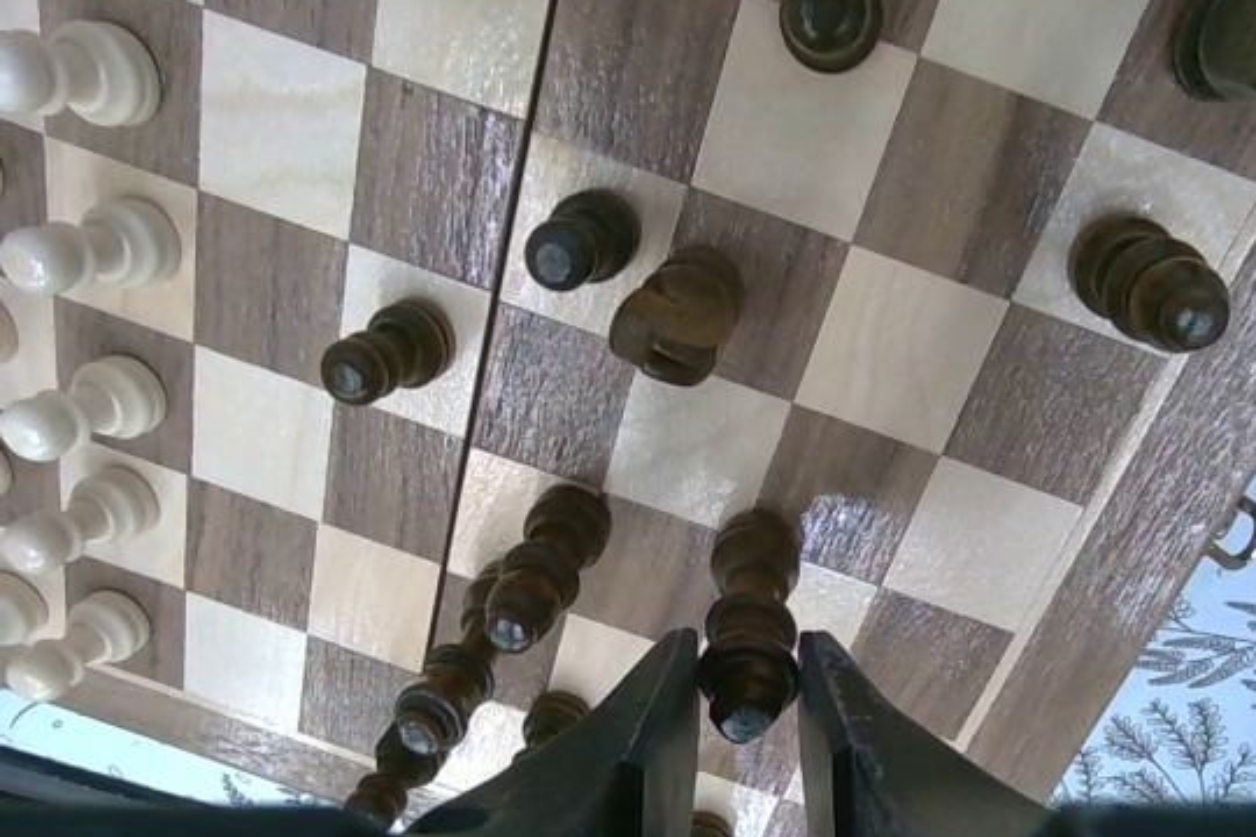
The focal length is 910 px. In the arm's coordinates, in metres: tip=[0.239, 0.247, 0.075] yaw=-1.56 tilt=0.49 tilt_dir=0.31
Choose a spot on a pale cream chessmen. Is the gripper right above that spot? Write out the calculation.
Pale cream chessmen: pixel (105, 624)
Spot straight below the gripper: (742, 658)
Offset right in the picture: about -0.152 m
Offset up in the picture: about -0.020 m, ignoring height (the point only appears above the landing spot because of the viewpoint)
Picture right, in the arm's axes = (cos(yaw), sin(yaw)) = (cos(-1.56), sin(-1.56)) = (0.011, -1.000)
Picture up, in the arm's axes = (-sin(yaw), cos(yaw)) = (1.000, 0.011)
Move = offset right * picture right + offset up * picture up = -0.152 * (0.011, -1.000) + (-0.020) * (1.000, 0.011) = (-0.022, 0.152) m
New position = tip + move = (0.239, 0.247) + (-0.022, 0.152) = (0.217, 0.399) m
Distance to move = sqrt((-0.022)^2 + 0.152^2) = 0.154 m
Lined up (within 0.02 m)? 0.154 >= 0.02, so no
